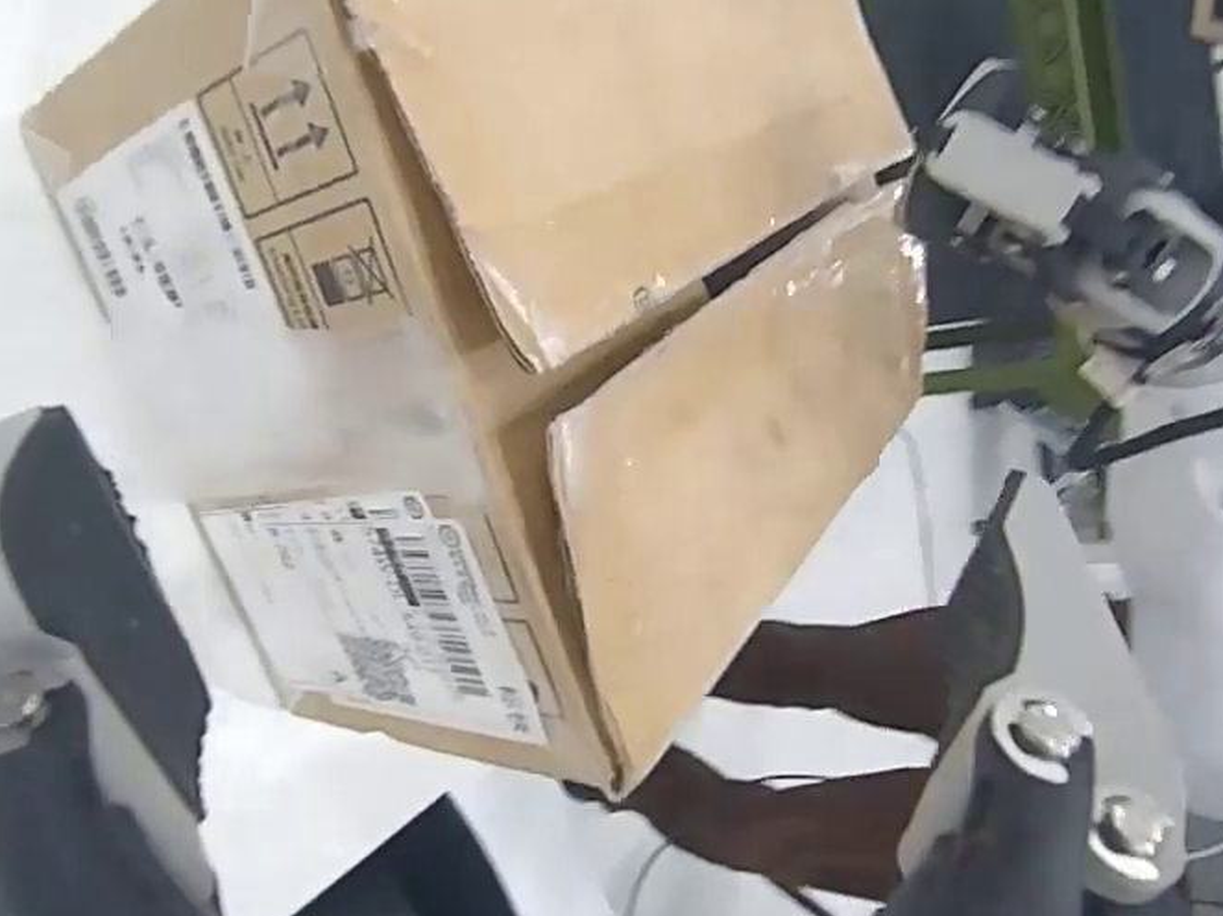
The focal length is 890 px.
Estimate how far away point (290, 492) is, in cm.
27.7
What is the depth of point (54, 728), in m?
0.08
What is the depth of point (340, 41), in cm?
18.7
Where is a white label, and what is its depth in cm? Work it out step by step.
Pixel: (152, 215)
Endpoints: (124, 141), (197, 328)
Size in the image = √((197 − 124)² + (328 − 141)²) = 201 px
Real size ≈ 5.7 cm
Depth = focal length × real size ÷ size in the image = 890 × 5.7 ÷ 201 = 25.2 cm
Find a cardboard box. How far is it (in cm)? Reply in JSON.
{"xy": [399, 202], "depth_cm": 19.8}
